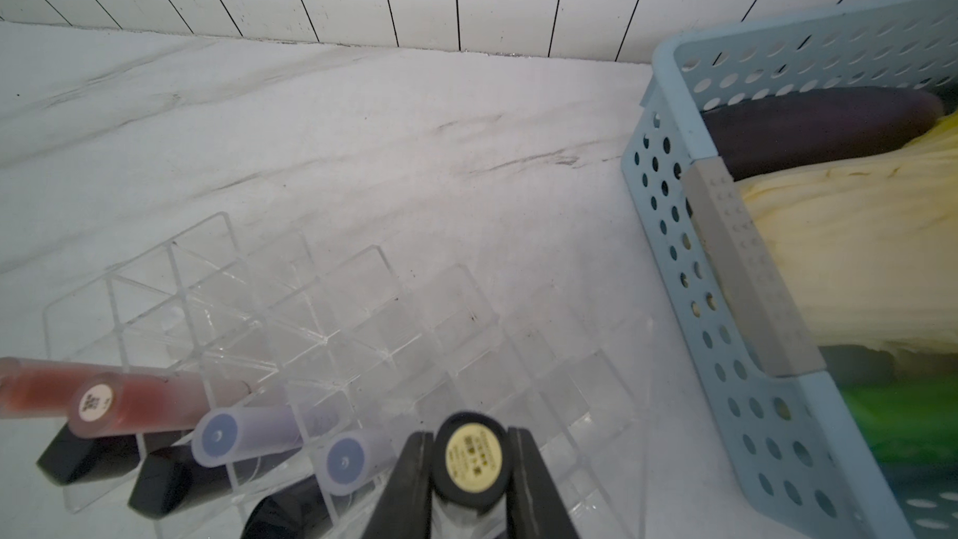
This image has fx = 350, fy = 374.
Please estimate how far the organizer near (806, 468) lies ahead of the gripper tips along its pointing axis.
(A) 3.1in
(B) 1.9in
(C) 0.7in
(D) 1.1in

C

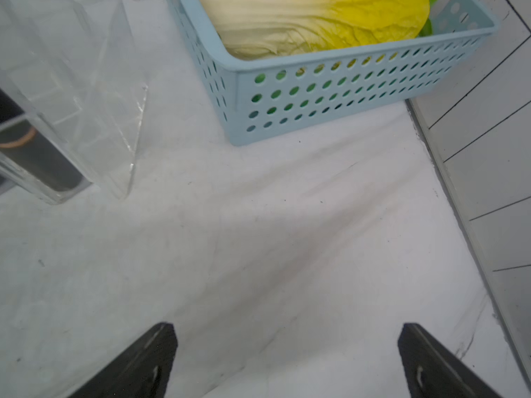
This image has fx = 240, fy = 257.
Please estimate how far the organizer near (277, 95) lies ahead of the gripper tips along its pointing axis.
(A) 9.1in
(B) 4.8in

B

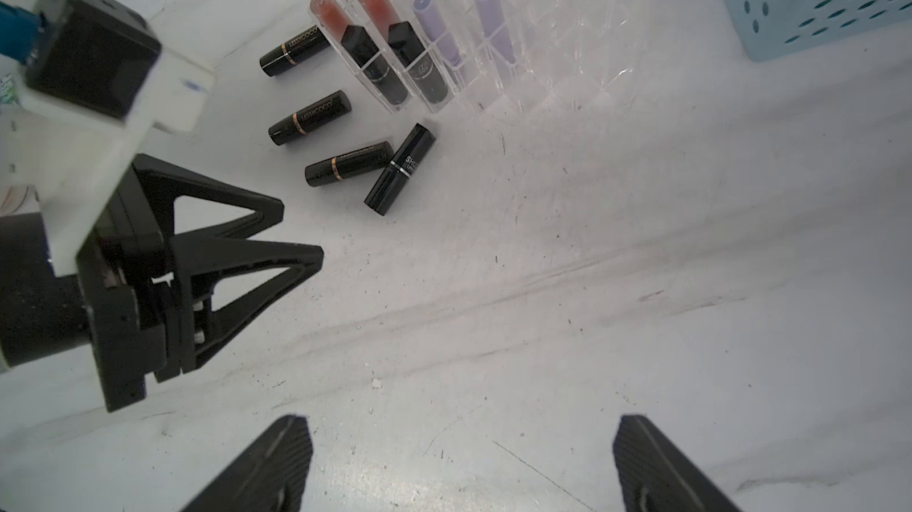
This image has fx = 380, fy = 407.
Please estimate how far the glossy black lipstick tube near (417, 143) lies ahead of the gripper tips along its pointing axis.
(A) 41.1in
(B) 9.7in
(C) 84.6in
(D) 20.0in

B

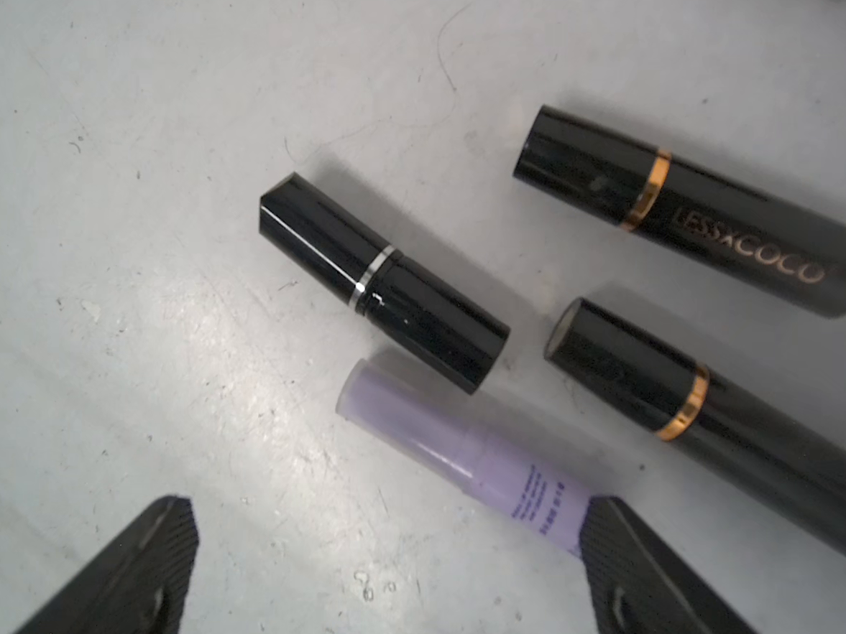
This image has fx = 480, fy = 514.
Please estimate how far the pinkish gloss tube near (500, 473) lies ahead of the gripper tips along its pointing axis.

0.9in

